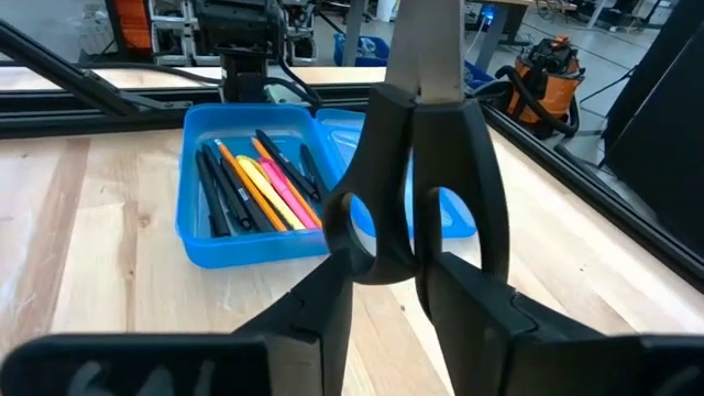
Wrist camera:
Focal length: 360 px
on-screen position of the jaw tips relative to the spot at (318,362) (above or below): above
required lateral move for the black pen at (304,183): left
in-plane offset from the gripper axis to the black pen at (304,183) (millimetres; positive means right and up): [-62, -57]
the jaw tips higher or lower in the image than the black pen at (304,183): lower
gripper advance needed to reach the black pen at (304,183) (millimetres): 253
